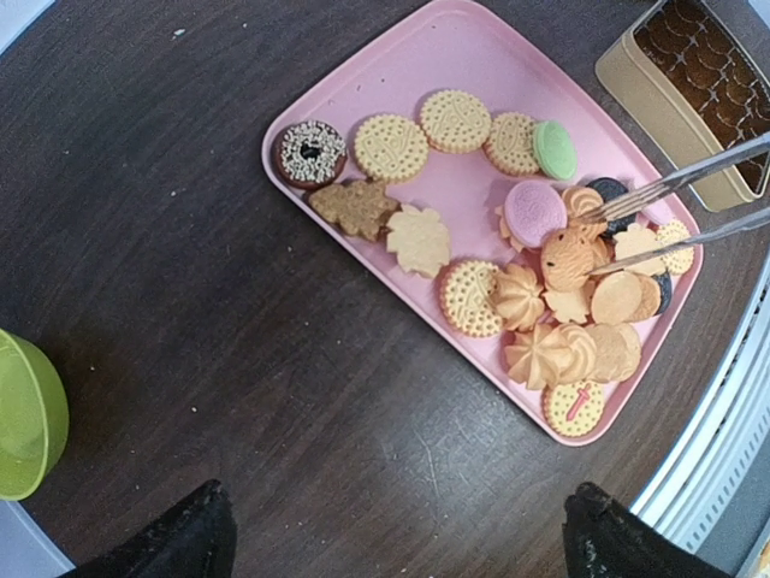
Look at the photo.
Distance of the pink tray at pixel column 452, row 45 from the lens in inches? Tell me briefly. -> Around 10.5 inches.
If the hand keeps moving straight where it points, how far until the fingertips are level with the black cookie at pixel column 608, row 187 in inches? Answer in a sentence. -> I'd say 8.3 inches.
Left or right of the claw is the tan cookie at pixel column 356, row 205? Answer in a sentence. -> The answer is left.
Along the gripper frame's vertical axis, how far is the tan cookie at pixel column 356, row 205 from where the gripper points in inches? Tell me briefly. -> Target offset 1.6 inches up.
wrist camera: gripper needs up or down to point at the pink tray? Answer in a sentence. -> Head up to aim at the pink tray.
